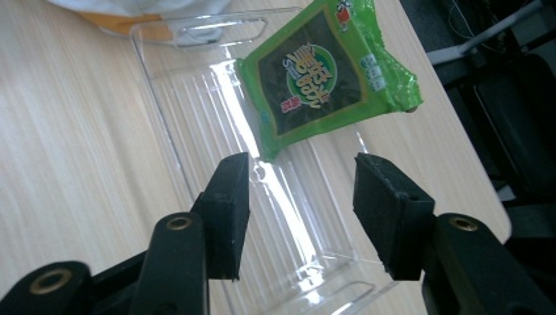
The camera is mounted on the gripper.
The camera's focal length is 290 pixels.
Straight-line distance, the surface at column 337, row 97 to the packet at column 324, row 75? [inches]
0.9

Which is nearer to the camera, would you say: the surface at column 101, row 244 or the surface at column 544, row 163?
surface at column 101, row 244

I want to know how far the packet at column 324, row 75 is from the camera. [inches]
9.6

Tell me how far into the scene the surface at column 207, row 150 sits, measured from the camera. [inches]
11.1

